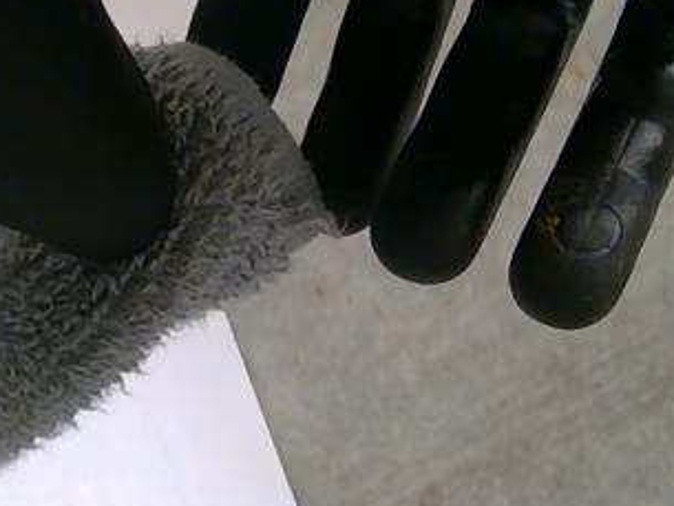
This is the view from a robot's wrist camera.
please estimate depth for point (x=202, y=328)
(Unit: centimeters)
79.5
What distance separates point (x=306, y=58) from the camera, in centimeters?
94.3
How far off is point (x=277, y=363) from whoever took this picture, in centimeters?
82.6
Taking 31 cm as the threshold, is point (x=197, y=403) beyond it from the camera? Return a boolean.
true
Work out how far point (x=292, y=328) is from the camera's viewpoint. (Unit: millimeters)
831
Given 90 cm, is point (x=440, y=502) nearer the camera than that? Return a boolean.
true
